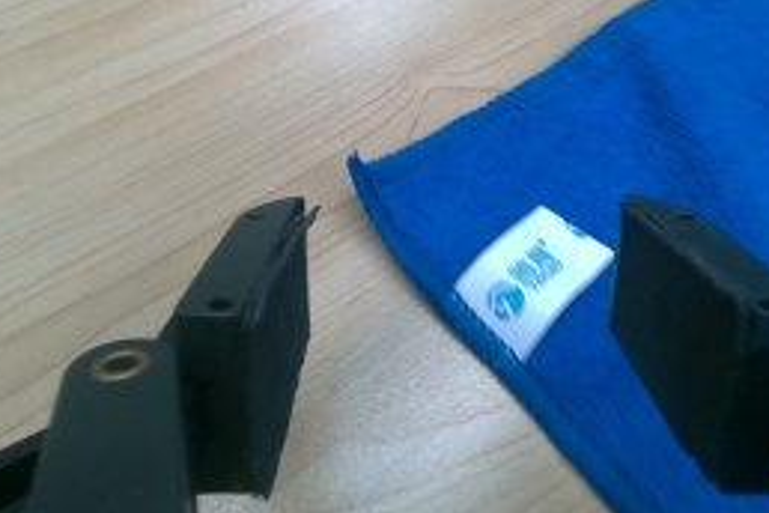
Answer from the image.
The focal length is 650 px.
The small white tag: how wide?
2.2 cm

